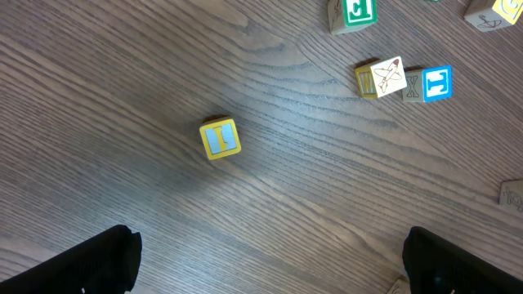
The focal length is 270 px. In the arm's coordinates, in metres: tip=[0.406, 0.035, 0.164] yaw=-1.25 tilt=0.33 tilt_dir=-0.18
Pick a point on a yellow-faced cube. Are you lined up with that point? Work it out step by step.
Yellow-faced cube: at (218, 133)
Where the gripper would land: (233, 153)
Gap right in the picture ~ -0.014 m
Gap up in the picture ~ 0.024 m
Picture right, in the arm's axes = (cos(yaw), sin(yaw)) = (cos(-1.25), sin(-1.25)) = (0.315, -0.949)
Picture up, in the arm's axes = (-sin(yaw), cos(yaw)) = (0.949, 0.315)
Move = gap right * picture right + gap up * picture up = -0.014 * (0.315, -0.949) + 0.024 * (0.949, 0.315) = (0.018, 0.021) m
Goal = tip + move = (0.406, 0.035) + (0.018, 0.021) = (0.424, 0.056) m
Distance to move = sqrt(0.018**2 + 0.021**2) = 0.028 m
Lined up (within 0.02 m)? 0.028 >= 0.02, so no
